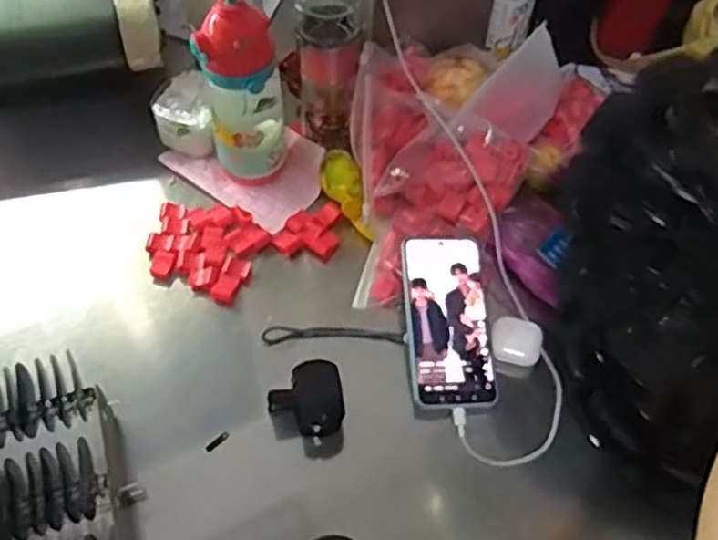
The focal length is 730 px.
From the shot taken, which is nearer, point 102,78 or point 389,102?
point 389,102

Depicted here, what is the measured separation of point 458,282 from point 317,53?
260 millimetres

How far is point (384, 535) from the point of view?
1.235 meters

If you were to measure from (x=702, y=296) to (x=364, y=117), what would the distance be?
1.194ft

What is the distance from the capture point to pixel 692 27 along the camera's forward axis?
80.2cm

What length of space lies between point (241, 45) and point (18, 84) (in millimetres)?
301

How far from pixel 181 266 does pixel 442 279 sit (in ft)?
0.857

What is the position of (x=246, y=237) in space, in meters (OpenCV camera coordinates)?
(-0.116, -0.033, 0.748)

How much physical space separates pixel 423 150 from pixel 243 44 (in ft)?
0.662

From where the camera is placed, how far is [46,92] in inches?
32.45

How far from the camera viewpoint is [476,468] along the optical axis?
1214 mm

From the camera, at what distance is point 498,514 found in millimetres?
1193

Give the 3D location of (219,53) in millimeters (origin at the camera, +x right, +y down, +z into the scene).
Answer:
(-130, -201, 674)

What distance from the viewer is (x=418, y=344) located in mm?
655

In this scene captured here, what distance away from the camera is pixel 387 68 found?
759 millimetres

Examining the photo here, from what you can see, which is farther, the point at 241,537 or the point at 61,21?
the point at 241,537

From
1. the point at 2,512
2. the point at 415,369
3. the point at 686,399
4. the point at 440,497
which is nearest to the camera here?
the point at 2,512

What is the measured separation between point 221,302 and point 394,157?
22.3cm

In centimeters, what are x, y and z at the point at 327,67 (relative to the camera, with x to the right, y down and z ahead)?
(-3.1, -19.8, 71.2)

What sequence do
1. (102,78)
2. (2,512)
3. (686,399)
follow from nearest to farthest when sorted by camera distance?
(2,512) → (686,399) → (102,78)

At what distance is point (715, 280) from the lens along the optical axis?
664 millimetres

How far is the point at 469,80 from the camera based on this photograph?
77.6 centimetres

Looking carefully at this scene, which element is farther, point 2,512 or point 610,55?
point 610,55
